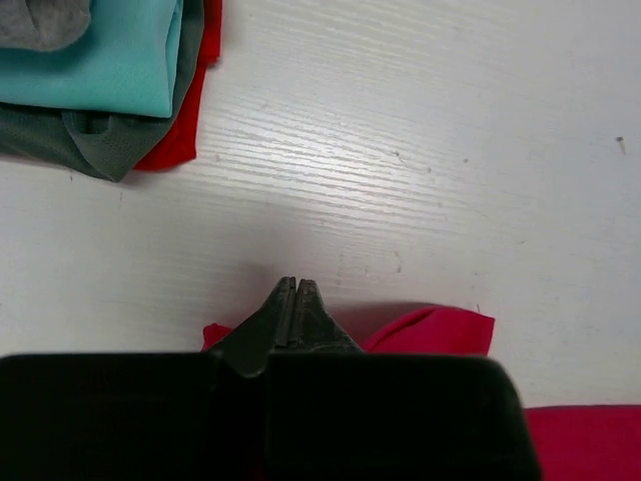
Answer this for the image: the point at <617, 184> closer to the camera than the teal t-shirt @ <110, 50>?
no
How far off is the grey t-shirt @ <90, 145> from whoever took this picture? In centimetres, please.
around 14.7 cm
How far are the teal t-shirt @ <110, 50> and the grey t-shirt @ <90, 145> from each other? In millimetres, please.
around 36 mm
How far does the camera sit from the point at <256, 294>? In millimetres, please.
around 205 mm
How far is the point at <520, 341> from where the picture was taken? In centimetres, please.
around 22.1 cm
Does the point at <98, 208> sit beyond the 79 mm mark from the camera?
yes
